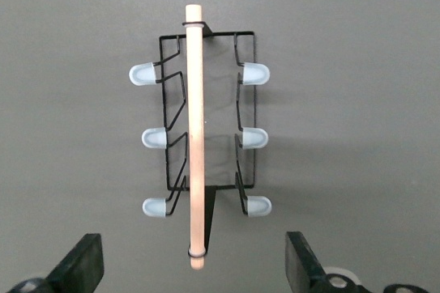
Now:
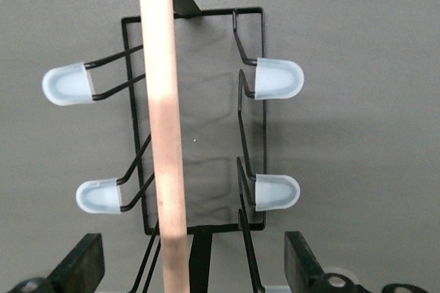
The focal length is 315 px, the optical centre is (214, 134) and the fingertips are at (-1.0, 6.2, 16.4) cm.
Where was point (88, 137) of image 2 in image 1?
[131, 117]
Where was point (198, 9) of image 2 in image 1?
[211, 32]
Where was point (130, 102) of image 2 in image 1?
[162, 94]
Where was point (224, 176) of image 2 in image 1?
[225, 148]
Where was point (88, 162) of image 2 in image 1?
[130, 135]
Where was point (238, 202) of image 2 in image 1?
[235, 167]
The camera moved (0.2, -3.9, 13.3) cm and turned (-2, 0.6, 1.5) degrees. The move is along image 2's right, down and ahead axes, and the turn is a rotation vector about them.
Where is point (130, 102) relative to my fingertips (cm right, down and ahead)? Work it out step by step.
Match in image 1: (162, 94)
Lens distortion: small
With the camera's turn undone = (162, 94) rotated by (2, -0.6, -1.5) degrees = (157, 84)
Shift in x = 157 - 130 = 27 px
Pixels from centre = 157 - 214 = -57 px
Depth = (focal length · move right - pixels from centre · move ahead) / shift = (315 · 0.2 - (-57) · 13.3) / 27 = (63 - (-758.1)) / 27 = 821.1 / 27 = 30.4 cm
Right of the camera = (x - centre x) · depth / focal length = (130 - 214) · 30.4 / 315 = -8.1 cm
Down from the camera = (y - centre y) · depth / focal length = (102 - 134) · 30.4 / 315 = -3.1 cm
Offset = (right, down, depth) - fingertips = (-8.1, -3.1, 30.4) - (-1.0, 6.2, 16.4) = (-7.1, -9.3, 14.0) cm
Between the fingers? no
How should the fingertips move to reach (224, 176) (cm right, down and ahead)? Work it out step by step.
Match in image 1: (225, 148)
Lens distortion: small
With the camera's turn undone = (225, 148) rotated by (2, -0.6, -1.5) degrees = (222, 137)
Shift in y = 137 - 176 = -39 px
Pixels from centre = 137 - 134 = 3 px
Depth = (focal length · move down - pixels from centre · move ahead) / shift = (315 · (-3.9) - 3 · 13.3) / (-39) = (-1228.5 - 39.9) / (-39) = -1268.4 / (-39) = 32.5 cm
Right of the camera = (x - centre x) · depth / focal length = (224 - 214) · 32.5 / 315 = 1.0 cm
Down from the camera = (y - centre y) · depth / focal length = (176 - 134) · 32.5 / 315 = 4.3 cm
Offset = (right, down, depth) - fingertips = (1.0, 4.3, 32.5) - (-1.0, 6.2, 16.4) = (2.0, -1.9, 16.1) cm
Between the fingers? no
